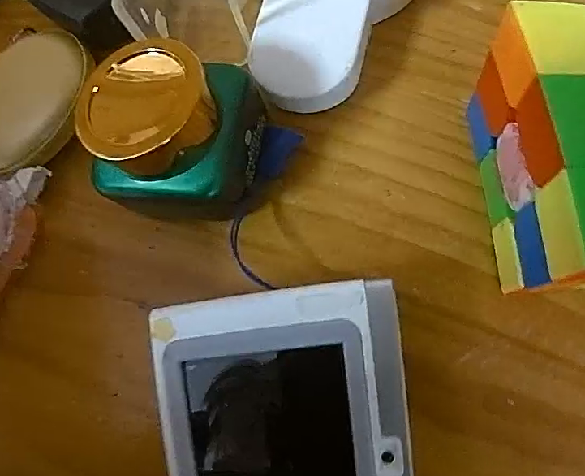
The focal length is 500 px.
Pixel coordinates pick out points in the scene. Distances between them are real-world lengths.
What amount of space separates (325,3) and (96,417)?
0.461 ft

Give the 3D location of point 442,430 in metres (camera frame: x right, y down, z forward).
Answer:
(0.042, 0.051, 0.126)

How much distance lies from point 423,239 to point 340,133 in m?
0.039

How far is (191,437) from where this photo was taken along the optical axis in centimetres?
11.5

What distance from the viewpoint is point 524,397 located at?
12.4 cm

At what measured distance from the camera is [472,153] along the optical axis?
137mm

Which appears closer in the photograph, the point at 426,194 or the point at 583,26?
the point at 583,26

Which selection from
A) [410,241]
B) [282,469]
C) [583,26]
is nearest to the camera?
[583,26]

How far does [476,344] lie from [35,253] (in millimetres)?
142

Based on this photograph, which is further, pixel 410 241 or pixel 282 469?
pixel 410 241

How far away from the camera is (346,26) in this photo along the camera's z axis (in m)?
0.130

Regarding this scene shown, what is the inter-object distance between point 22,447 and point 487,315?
15.8cm

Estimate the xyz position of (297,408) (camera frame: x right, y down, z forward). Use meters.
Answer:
(0.001, 0.040, 0.112)

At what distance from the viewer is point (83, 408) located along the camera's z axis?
0.472ft

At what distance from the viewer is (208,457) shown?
0.373ft

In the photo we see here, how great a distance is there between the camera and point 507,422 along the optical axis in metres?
0.123

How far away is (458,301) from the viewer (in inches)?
5.16

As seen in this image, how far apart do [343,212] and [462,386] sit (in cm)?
5.8

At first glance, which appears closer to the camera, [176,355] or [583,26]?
[583,26]

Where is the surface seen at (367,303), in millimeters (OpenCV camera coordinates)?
(17, 15, 114)

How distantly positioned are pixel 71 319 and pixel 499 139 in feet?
0.438

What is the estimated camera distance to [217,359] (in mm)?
116

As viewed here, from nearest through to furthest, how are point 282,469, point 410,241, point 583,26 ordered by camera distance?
point 583,26
point 282,469
point 410,241
